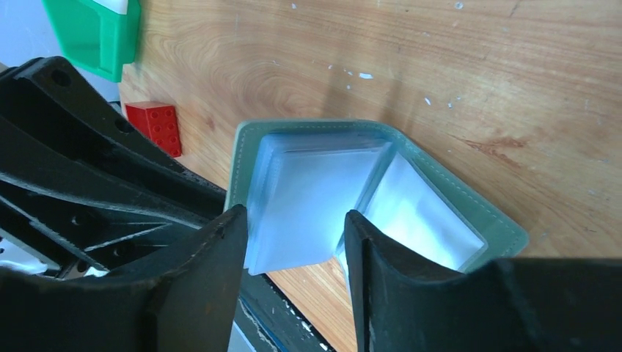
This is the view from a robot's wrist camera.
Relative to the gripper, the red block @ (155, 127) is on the left.
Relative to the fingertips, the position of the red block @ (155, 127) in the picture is higher.
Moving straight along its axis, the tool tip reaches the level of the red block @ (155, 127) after 20 centimetres.
